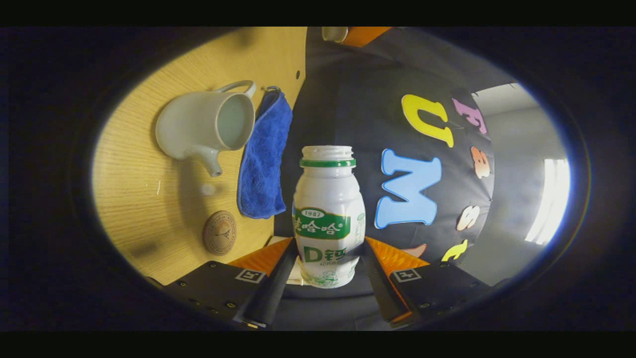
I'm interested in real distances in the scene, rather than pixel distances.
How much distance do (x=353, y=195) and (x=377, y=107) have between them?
567 millimetres

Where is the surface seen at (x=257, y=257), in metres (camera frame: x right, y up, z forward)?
(-0.047, -0.058, 0.098)

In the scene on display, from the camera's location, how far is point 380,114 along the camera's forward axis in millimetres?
471

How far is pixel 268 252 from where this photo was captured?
109 millimetres

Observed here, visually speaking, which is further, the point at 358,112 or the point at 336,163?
the point at 358,112

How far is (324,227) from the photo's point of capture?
101 millimetres

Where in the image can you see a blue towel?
(263, 159)

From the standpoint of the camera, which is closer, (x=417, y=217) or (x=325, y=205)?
(x=325, y=205)

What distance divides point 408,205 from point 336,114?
1.579ft

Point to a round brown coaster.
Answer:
[219, 232]

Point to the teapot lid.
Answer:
(336,33)

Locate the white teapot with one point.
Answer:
[206,127]

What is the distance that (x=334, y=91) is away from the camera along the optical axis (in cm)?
46.8

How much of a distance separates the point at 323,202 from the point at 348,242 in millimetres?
44

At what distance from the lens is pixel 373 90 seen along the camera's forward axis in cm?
46.1

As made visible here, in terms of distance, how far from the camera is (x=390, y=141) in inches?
19.13

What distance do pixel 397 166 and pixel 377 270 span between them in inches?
20.03

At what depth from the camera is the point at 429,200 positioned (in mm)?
504

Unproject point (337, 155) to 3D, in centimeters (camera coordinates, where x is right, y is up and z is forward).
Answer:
(1.2, 2.7, 9.7)

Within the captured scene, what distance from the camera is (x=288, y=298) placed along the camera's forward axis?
20.62 inches
